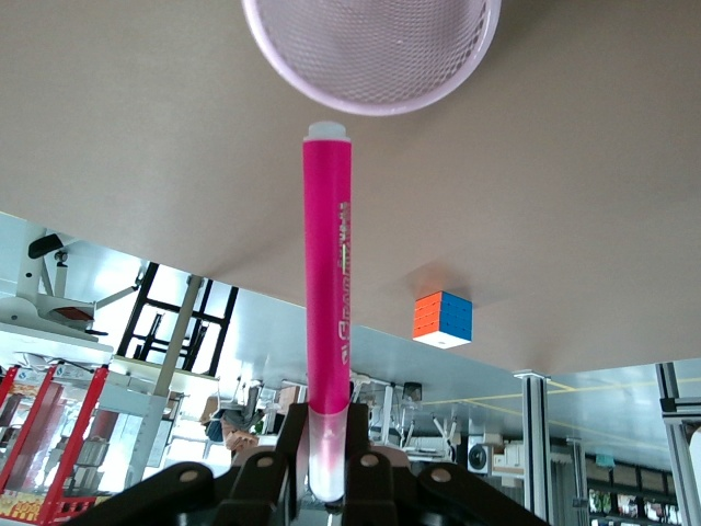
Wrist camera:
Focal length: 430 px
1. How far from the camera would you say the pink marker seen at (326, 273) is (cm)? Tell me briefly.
Around 13cm.
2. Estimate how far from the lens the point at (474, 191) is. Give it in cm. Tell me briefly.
Roughly 38cm.
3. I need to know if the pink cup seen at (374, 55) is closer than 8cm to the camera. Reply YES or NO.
NO
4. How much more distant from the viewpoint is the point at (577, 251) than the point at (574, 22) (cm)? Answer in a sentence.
The point at (577, 251) is 22cm farther back.
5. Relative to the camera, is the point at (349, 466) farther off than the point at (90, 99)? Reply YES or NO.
NO
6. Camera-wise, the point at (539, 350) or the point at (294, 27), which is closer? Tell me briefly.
Closer: the point at (294, 27)
